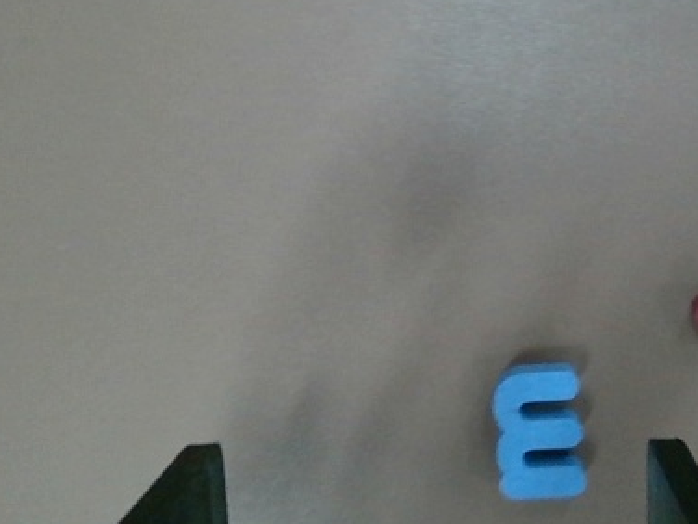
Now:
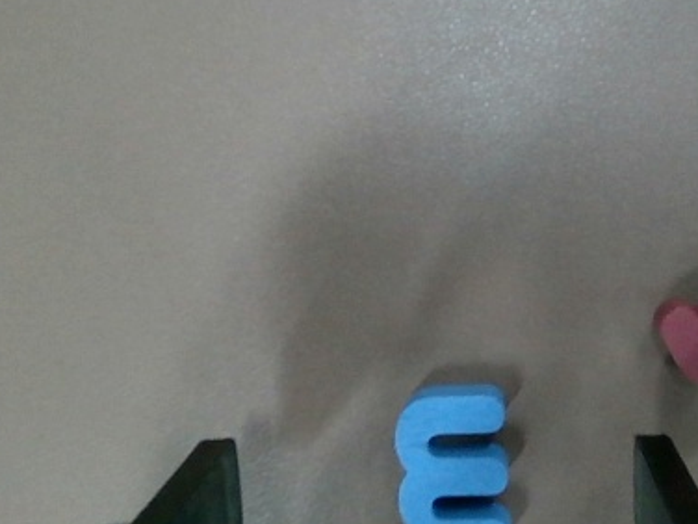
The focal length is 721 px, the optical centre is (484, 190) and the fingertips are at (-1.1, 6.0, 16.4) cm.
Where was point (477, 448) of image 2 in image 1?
[557, 412]
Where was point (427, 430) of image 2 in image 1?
[519, 399]
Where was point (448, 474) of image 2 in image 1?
[535, 433]
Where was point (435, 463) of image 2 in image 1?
[525, 424]
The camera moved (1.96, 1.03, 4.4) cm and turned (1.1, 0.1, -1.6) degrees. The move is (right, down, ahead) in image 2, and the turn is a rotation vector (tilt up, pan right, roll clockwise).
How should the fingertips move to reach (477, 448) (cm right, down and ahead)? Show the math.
Same point in image 1: (557, 412)
Lens distortion: small
Without the rotation = (557, 412) rotated by (-1.1, -0.1, 1.6) degrees = (550, 429)
Shift in x = 550 - 477 = 73 px
Pixels from centre = 550 - 484 = 66 px
Depth = (focal length × move right - pixels from centre × move ahead) / shift = (721 × 1.96 - 66 × 4.4) / 73 = (1413.16 - 290.4) / 73 = 1122.76 / 73 = 15.4 cm
Right of the camera = (x - centre x) × depth / focal length = (477 - 484) × 15.4 / 721 = -0.1 cm
Down from the camera = (y - centre y) × depth / focal length = (448 - 190) × 15.4 / 721 = 5.5 cm
Offset = (right, down, depth) - fingertips = (-0.1, 5.5, 15.4) - (-1.1, 6.0, 16.4) = (1.0, -0.5, -1.0) cm
Would closing now pinch that exact spot? yes
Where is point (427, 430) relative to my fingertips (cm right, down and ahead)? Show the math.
Same point in image 1: (519, 399)
Lens distortion: small
Without the rotation = (519, 399) rotated by (-1.1, -0.1, 1.6) degrees = (512, 415)
Shift in x = 512 - 427 = 85 px
Pixels from centre = 512 - 484 = 28 px
Depth = (focal length × move right - pixels from centre × move ahead) / shift = (721 × 1.96 - 28 × 4.4) / 85 = (1413.16 - 123.2) / 85 = 1289.96 / 85 = 15.2 cm
Right of the camera = (x - centre x) × depth / focal length = (427 - 484) × 15.2 / 721 = -1.2 cm
Down from the camera = (y - centre y) × depth / focal length = (430 - 190) × 15.2 / 721 = 5.1 cm
Offset = (right, down, depth) - fingertips = (-1.2, 5.1, 15.2) - (-1.1, 6.0, 16.4) = (-0.1, -0.9, -1.2) cm
Would closing now pinch that exact spot? maybe
